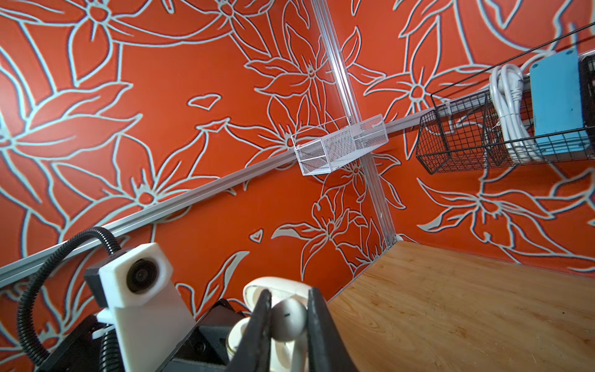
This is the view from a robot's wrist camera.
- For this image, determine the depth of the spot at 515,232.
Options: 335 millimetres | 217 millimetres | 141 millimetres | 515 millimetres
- 515 millimetres
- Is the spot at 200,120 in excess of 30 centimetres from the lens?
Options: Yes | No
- Yes
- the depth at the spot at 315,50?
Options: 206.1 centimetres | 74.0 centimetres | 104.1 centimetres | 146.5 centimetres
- 74.0 centimetres
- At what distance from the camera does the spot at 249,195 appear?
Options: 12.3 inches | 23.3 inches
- 23.3 inches
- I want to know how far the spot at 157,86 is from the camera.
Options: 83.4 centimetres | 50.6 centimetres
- 50.6 centimetres
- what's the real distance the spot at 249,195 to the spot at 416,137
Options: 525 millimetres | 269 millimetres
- 525 millimetres
